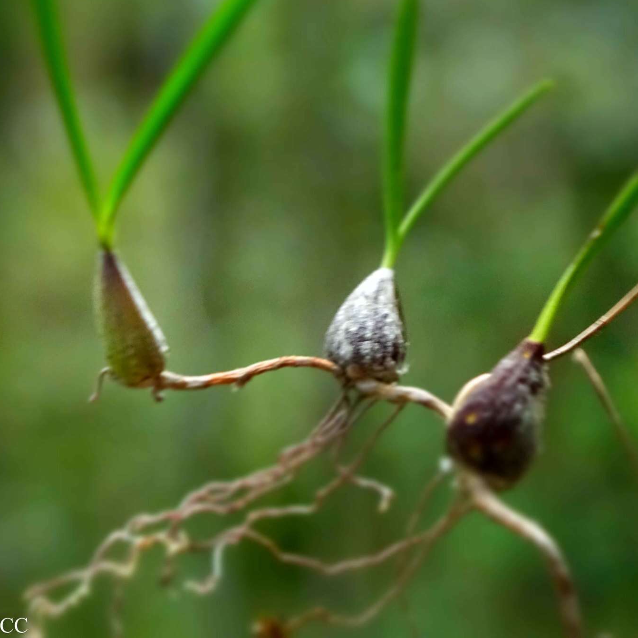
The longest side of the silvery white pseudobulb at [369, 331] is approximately 0.5 inches.
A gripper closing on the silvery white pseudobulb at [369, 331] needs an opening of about 0.4 inches.
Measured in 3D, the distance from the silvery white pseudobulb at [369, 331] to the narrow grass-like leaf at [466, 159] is 1.0 inches.
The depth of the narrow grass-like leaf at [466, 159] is 4.5 inches.
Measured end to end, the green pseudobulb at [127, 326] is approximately 0.6 inches.
